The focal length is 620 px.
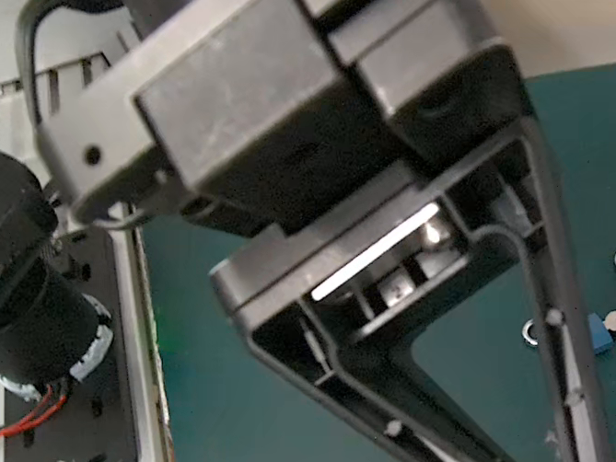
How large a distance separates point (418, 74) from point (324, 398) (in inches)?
2.28

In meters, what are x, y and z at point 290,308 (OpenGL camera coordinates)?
(-0.002, -0.013, -0.117)

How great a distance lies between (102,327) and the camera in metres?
0.467

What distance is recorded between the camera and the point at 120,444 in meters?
0.418

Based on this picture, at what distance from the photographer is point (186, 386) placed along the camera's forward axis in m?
0.441

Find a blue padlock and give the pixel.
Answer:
(598, 333)

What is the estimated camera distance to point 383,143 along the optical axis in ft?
0.350

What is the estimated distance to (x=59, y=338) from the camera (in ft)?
1.440

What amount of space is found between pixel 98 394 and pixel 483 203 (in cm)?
38.4

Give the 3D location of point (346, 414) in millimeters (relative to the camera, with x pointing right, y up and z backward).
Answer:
(7, -32, -117)

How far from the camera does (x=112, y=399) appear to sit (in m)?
0.440

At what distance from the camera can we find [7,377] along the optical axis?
443mm

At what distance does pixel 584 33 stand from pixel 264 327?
8.0 centimetres

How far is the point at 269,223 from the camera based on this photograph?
0.123 metres

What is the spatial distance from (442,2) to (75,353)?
1.327 ft
